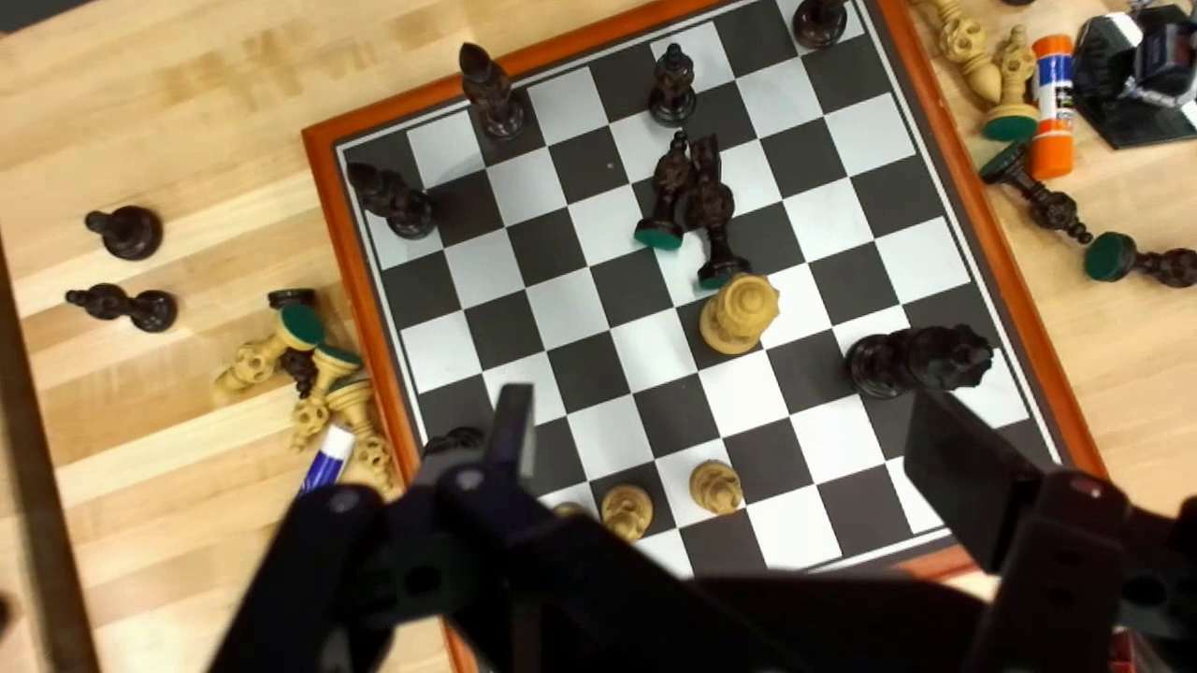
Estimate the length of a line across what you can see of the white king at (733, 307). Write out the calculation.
Actual size: about 2.9 cm
Edge pixels: (718, 291), (760, 337)
Size in the image = sqrt((760 - 718)^2 + (337 - 291)^2) = 62 px
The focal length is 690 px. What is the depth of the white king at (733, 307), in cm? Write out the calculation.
Depth = focal length * actual size / size in the image = 690 * 2.9 / 62 = 32.3 cm
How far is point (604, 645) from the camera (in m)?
0.078
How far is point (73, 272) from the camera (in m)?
0.454
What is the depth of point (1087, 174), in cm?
40.4
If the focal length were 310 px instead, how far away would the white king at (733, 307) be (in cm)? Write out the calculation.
Depth = focal length * actual size / size in the image = 310 * 2.9 / 62 = 14.5 cm
